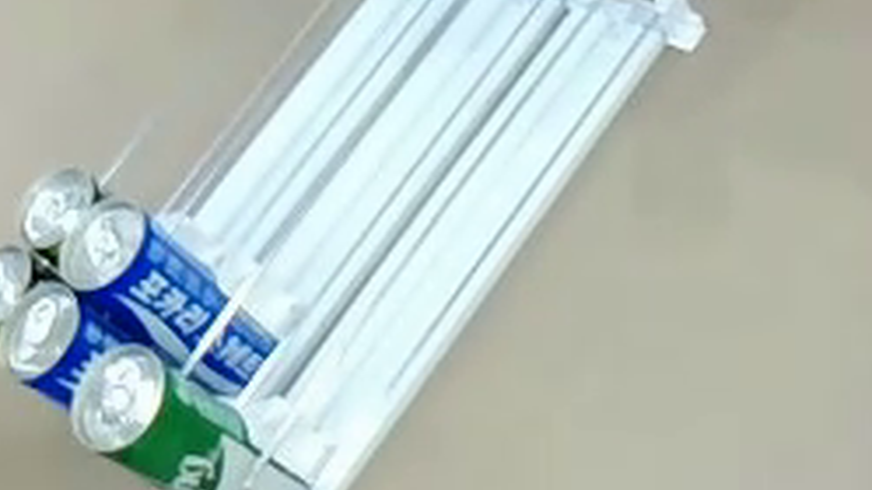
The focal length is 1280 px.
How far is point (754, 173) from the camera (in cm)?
65.3
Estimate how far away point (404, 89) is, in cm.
77.4
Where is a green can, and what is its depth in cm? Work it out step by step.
Position in the image: (138, 414)
Edge pixels: (164, 483), (215, 396)
Apparent size = sqrt((215 - 164)^2 + (483 - 396)^2) = 101 px
True size ≈ 4.7 cm
Depth = focal length * true size / apparent size = 1280 * 4.7 / 101 = 59.6 cm
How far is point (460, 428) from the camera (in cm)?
64.6
